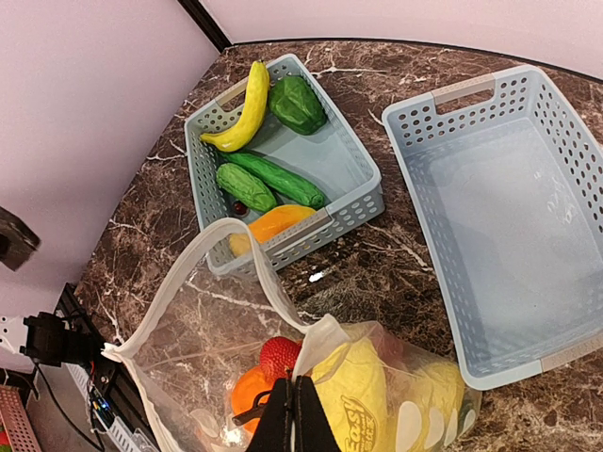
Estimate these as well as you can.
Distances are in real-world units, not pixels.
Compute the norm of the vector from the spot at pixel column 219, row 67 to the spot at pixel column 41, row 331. Looks like 66.6 centimeters.
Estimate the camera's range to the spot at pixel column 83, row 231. Somewhere near 61.6 centimeters.
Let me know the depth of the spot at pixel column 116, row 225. Maybe 61.0 centimeters.
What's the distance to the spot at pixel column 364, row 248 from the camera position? 36.9 centimeters, roughly.
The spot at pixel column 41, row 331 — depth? Around 39.0 centimeters.
